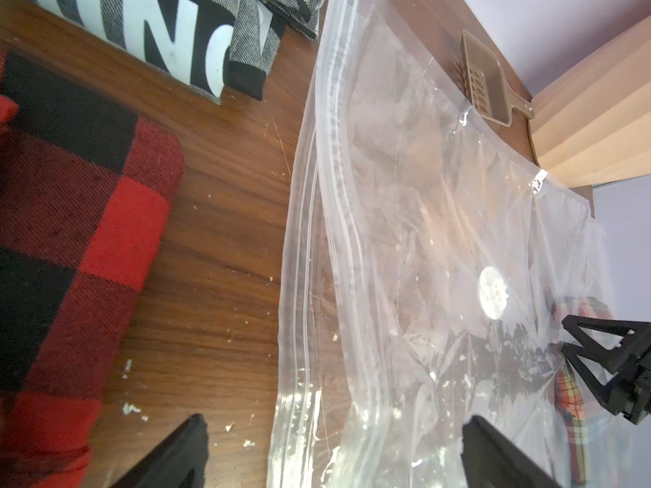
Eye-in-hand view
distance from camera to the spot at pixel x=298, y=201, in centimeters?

About 18.1 centimeters.

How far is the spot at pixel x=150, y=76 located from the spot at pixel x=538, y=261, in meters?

About 0.460 meters.

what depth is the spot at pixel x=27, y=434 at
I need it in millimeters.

About 91 millimeters.

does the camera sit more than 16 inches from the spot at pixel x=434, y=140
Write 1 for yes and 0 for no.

0

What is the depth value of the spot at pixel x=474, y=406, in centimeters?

About 24.7 centimeters.

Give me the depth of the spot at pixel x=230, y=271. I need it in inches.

About 5.9 inches.

